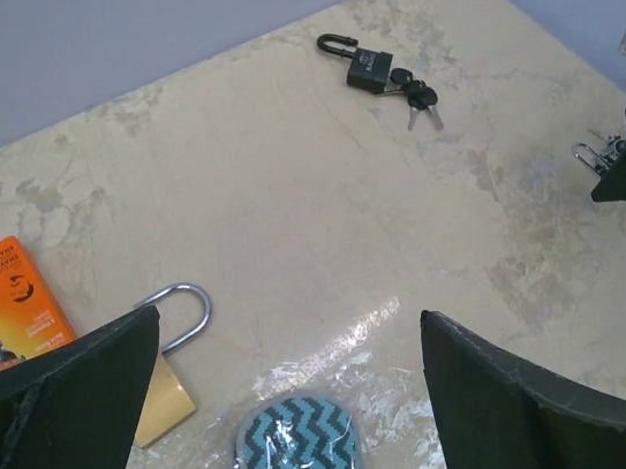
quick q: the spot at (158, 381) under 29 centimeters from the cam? No
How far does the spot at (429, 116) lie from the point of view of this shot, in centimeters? Around 55.9 centimeters.
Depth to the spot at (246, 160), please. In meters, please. About 0.492 meters from the camera.
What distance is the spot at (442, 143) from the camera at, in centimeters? Around 54.3 centimeters.
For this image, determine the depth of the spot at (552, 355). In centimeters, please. Depth: 43.5 centimeters.
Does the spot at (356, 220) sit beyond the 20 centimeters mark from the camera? Yes
